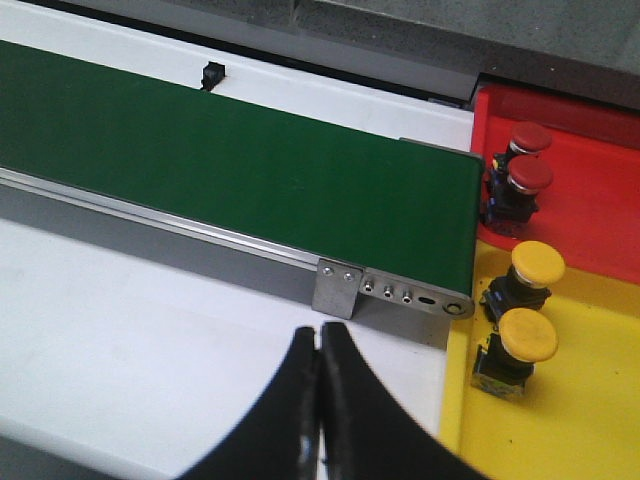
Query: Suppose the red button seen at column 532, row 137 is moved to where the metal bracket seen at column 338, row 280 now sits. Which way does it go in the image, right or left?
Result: Left.
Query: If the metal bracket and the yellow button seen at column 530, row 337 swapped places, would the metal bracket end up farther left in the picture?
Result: No.
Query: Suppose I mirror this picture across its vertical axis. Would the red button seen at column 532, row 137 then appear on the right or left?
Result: Left.
